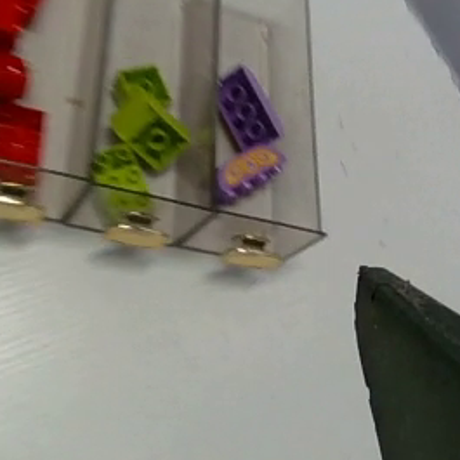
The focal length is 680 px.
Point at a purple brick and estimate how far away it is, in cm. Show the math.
Pixel: (245, 110)
Edges: (228, 73), (263, 143)
Span in the image = √((263 - 228)² + (143 - 73)²) = 78 px
True span ≈ 5.9 cm
Depth = focal length × true span / span in the image = 680 × 5.9 / 78 = 51.4 cm
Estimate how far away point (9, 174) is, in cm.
38.3
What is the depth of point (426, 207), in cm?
58.4
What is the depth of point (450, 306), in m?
0.552
